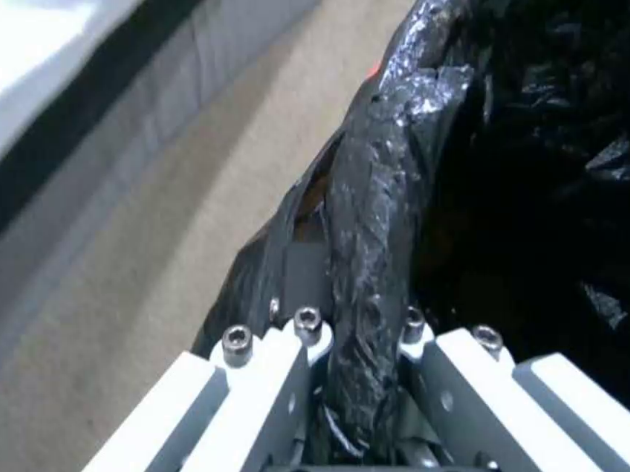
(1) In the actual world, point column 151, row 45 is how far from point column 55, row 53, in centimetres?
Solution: Roughly 16.1cm.
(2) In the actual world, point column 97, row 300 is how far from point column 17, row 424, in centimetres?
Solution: Roughly 14.1cm.
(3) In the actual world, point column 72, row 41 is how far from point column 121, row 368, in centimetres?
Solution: Roughly 31.1cm.
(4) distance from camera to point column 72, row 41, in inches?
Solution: About 11.4in from the camera.
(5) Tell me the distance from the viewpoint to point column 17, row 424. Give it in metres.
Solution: That's 0.418m.
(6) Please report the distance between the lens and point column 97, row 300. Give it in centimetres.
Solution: I'd estimate 49.7cm.
